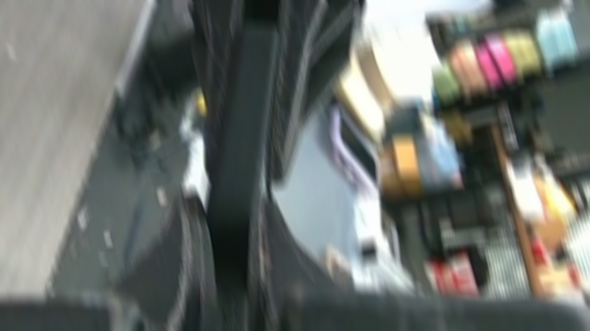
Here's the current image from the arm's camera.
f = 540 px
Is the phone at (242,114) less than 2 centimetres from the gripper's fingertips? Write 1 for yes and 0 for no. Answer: 0
